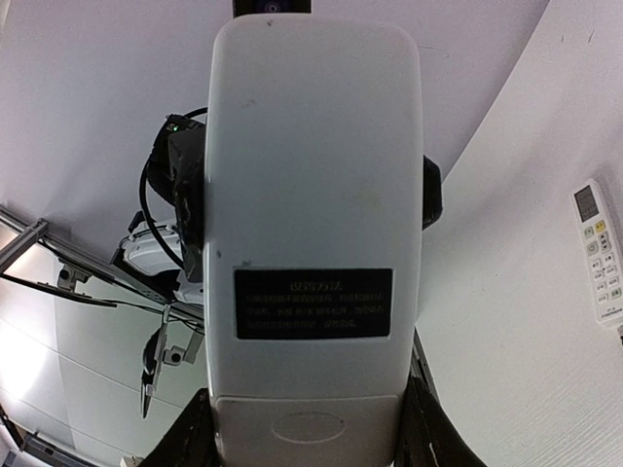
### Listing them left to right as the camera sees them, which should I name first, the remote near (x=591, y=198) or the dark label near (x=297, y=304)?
The dark label

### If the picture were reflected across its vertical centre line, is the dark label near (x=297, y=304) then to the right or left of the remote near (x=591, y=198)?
Right

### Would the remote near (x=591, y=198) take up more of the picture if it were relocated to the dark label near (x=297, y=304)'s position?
Yes

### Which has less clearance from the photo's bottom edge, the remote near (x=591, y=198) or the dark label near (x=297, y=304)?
The dark label

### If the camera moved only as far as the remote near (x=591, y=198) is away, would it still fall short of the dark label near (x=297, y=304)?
No

